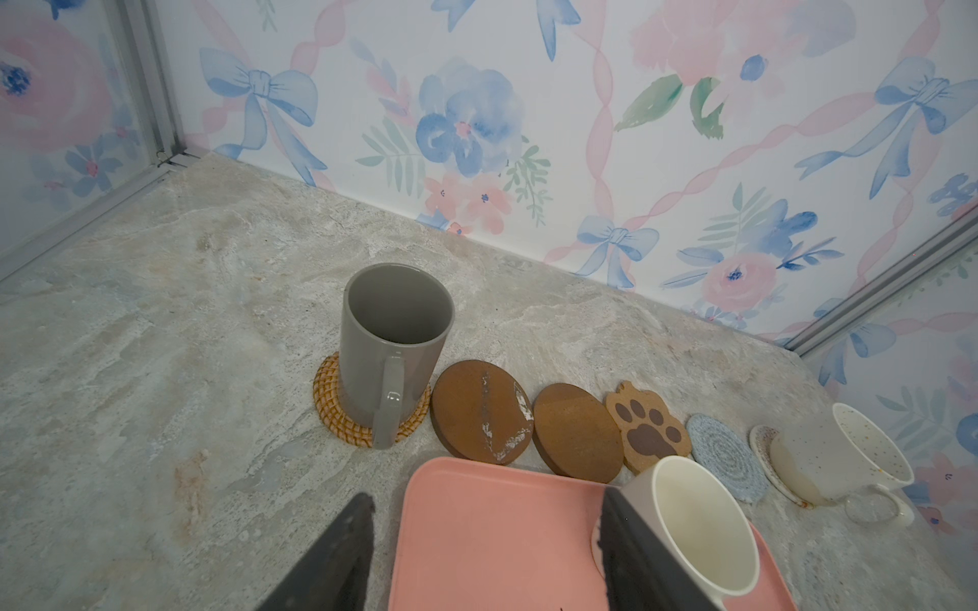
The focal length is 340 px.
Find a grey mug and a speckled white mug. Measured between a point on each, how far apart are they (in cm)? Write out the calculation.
Grey mug: at (399, 310), depth ≈ 29.8 cm
Speckled white mug: at (837, 456), depth ≈ 38.6 cm
Gap across the image ≈ 49.6 cm
Depth gap = 38.6 - 29.8 = 8.8 cm
Straight-line distance = √(gap across the image² + depth gap²) = √(49.6² + 8.8²) = 50.4 cm
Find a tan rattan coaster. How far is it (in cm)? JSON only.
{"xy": [354, 434], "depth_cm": 29.5}
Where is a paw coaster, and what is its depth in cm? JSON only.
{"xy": [653, 434], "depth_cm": 41.6}
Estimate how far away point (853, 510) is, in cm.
45.9
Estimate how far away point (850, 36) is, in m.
0.419
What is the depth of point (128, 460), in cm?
23.6
